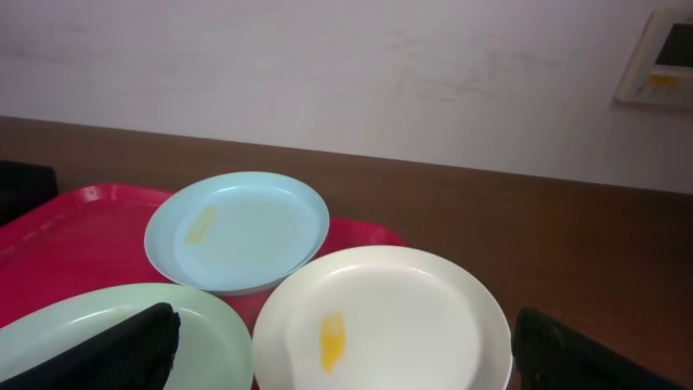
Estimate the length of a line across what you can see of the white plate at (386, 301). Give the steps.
True size ≈ 18.4 cm
Opposite edges: (259, 317), (504, 317)
Apparent size = 504 − 259 = 245 px
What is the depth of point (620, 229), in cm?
47.2
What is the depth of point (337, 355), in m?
0.261
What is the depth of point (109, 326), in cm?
27.5
